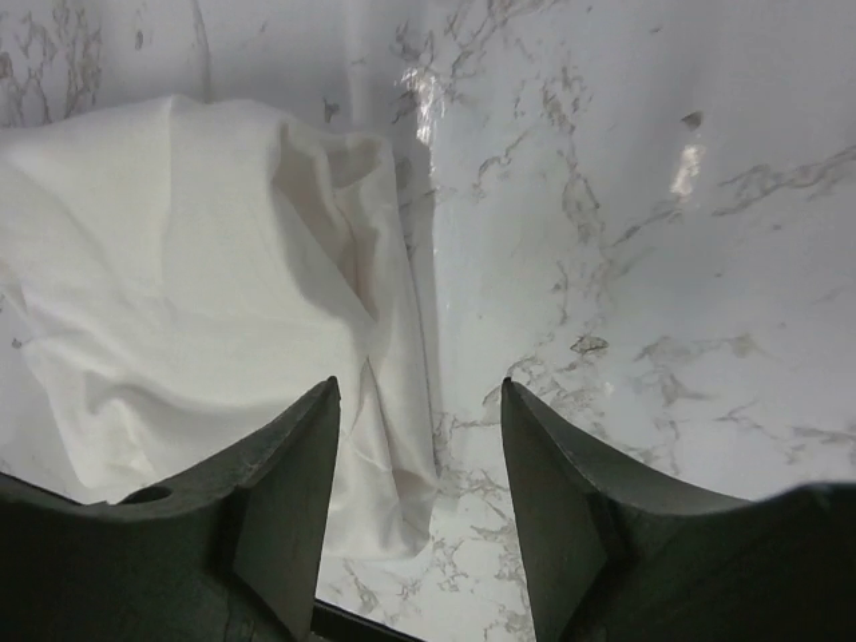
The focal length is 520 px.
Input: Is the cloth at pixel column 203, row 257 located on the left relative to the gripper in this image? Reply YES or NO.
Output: YES
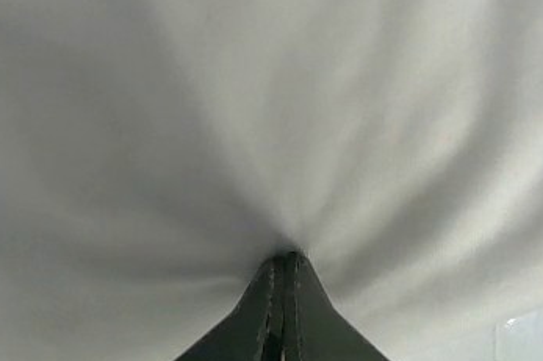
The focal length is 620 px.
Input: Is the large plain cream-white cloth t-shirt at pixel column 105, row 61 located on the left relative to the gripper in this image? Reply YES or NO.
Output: YES
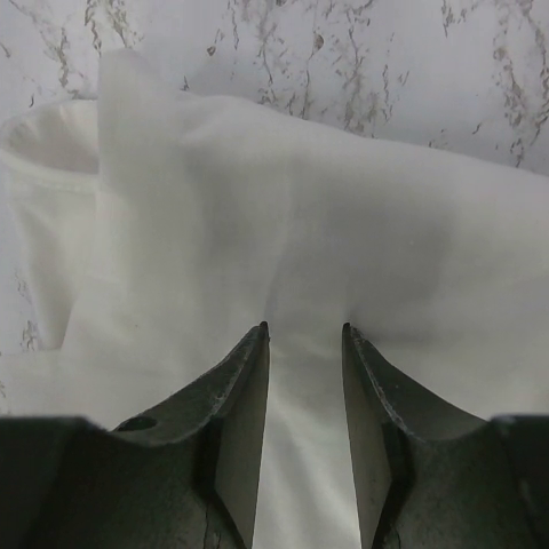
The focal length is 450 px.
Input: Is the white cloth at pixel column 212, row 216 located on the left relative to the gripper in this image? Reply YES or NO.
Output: YES
